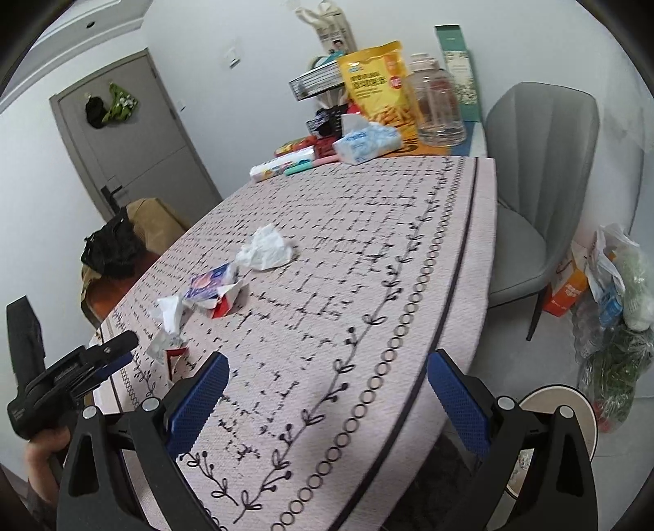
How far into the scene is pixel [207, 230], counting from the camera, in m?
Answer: 0.545 m
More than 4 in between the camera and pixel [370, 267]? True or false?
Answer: true
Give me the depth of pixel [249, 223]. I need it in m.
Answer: 0.470 m
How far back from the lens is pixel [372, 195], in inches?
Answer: 14.7 in
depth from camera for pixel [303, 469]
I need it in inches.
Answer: 5.3 in
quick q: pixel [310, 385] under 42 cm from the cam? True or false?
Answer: true
